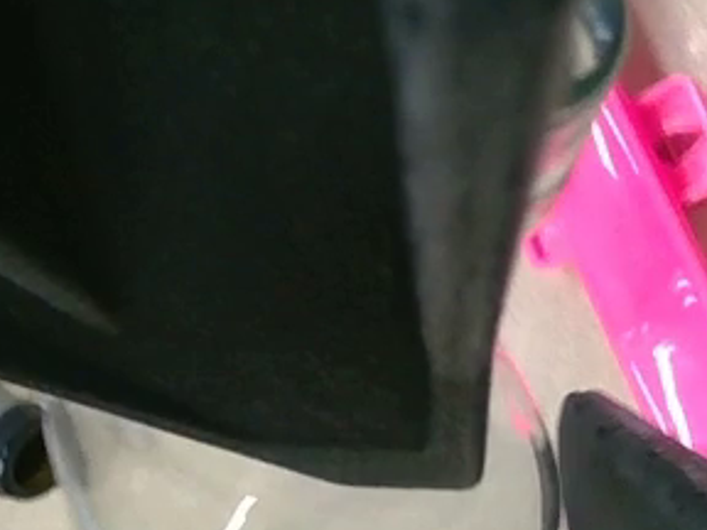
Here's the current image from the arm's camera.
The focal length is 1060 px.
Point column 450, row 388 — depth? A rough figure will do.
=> 73 mm
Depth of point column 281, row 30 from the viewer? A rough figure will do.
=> 44 mm
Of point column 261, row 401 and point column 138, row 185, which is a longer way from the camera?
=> Point column 261, row 401
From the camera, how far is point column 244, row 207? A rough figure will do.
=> 54 mm
